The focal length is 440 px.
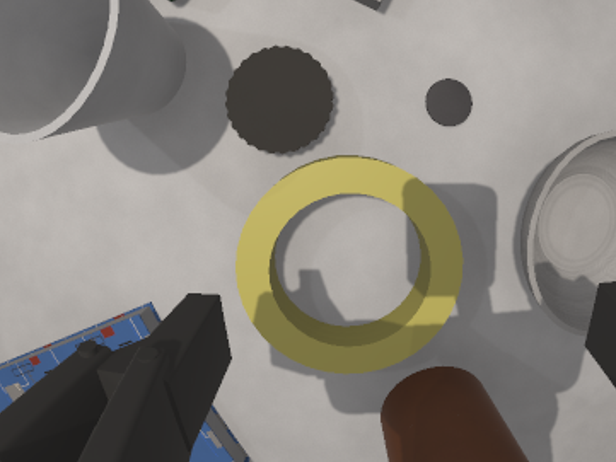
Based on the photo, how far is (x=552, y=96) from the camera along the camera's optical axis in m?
0.20

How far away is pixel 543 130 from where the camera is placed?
20.4 centimetres

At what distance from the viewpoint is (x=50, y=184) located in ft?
0.73

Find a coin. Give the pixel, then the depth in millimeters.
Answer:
[449,103], 202 millimeters

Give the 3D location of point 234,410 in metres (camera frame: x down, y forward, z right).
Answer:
(0.109, 0.248, -0.047)

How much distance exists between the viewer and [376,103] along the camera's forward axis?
20.6 cm

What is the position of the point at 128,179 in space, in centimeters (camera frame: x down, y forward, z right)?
(-2.6, 22.0, -9.7)

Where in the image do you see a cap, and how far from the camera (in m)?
[278, 99], 0.196 m

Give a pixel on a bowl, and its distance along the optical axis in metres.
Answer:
[603, 224], 0.209 metres

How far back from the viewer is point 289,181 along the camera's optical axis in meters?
0.19

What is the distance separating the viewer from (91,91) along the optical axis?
11.4 centimetres

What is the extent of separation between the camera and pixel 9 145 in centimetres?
22.0

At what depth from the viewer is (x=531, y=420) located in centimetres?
24.4
